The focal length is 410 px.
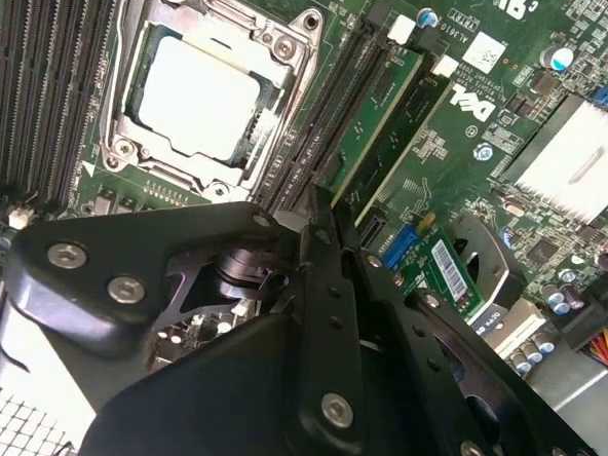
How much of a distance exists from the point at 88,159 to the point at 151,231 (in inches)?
4.85

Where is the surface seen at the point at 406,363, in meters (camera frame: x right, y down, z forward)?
(0.021, 0.028, 0.085)

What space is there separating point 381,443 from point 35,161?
0.20 m

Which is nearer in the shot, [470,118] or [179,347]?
[470,118]

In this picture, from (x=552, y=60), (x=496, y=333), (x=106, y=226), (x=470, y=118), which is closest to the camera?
(x=106, y=226)

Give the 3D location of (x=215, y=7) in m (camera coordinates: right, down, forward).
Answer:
(-0.033, -0.083, 0.152)

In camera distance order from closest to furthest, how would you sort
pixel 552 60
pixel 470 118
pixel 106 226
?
pixel 106 226 → pixel 552 60 → pixel 470 118

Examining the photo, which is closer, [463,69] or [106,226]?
[106,226]

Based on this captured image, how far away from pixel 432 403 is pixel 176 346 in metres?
0.20

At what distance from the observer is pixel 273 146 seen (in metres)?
0.18

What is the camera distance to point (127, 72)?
0.16 m

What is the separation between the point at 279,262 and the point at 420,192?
3.88 inches

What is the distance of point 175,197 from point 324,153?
0.08 m

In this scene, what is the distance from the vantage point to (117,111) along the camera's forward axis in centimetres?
17.4

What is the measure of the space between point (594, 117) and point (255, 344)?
0.16 metres

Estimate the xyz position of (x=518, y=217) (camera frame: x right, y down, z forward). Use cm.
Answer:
(10.4, -0.5, 19.9)

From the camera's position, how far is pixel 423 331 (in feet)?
0.32

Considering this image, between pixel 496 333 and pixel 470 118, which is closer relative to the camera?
pixel 470 118

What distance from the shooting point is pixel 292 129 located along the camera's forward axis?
178 mm

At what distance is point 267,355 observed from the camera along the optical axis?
0.08 meters

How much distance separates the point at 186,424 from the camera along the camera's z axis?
60mm

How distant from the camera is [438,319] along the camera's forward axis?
0.378ft

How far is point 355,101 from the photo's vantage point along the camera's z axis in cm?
17.1
